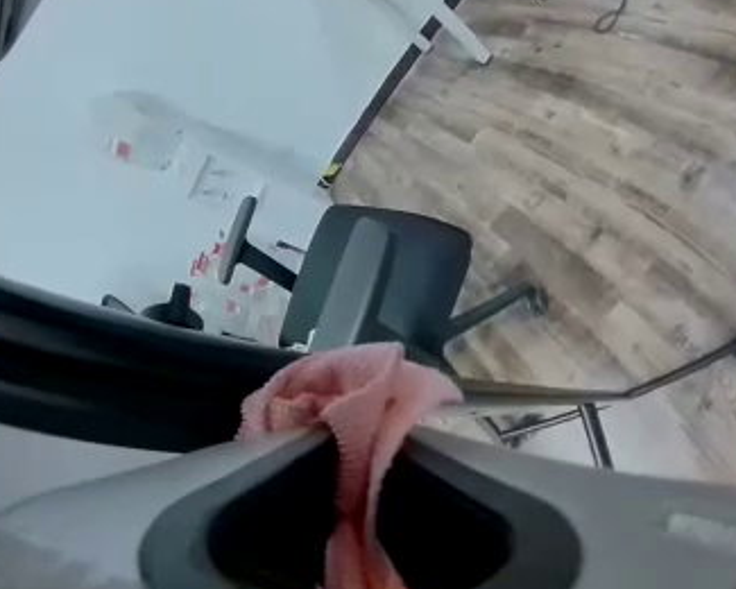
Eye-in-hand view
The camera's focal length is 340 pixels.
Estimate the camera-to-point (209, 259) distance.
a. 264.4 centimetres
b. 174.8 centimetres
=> b
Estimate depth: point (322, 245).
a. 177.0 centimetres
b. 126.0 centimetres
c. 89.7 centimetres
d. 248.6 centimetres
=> c
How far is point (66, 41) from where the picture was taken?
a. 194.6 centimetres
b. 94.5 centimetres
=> b
